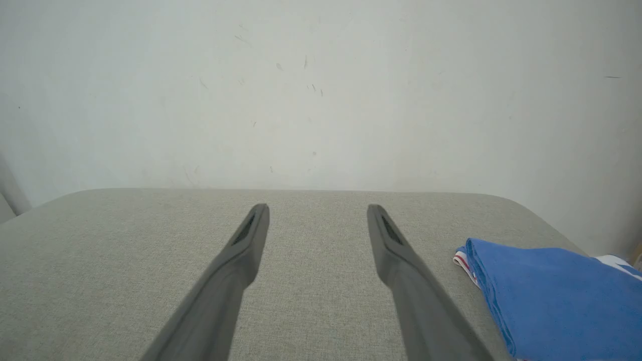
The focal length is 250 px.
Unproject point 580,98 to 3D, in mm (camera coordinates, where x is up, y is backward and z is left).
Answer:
(180, -516, -575)

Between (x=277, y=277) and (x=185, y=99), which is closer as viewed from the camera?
(x=277, y=277)

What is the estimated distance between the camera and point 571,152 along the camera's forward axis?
567mm

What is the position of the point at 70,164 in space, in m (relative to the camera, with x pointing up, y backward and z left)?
(0.051, -0.802, 0.832)

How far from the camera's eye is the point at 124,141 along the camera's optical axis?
2.390ft

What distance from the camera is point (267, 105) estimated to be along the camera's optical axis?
0.620 meters

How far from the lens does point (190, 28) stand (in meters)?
0.565

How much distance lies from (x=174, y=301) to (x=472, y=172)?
26.53 inches

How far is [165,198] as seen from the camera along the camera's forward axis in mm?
516

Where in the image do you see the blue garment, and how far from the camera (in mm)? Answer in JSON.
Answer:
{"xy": [556, 301], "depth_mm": 214}

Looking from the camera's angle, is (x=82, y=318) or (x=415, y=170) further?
(x=415, y=170)

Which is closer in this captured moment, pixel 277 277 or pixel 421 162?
pixel 277 277

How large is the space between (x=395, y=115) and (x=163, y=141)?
641mm

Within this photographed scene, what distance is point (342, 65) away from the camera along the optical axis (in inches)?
21.95

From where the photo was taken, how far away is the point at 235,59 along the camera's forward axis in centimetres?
58.2

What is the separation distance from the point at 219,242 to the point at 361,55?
18.60 inches

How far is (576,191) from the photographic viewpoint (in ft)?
1.982

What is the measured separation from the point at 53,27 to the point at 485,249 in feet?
3.464
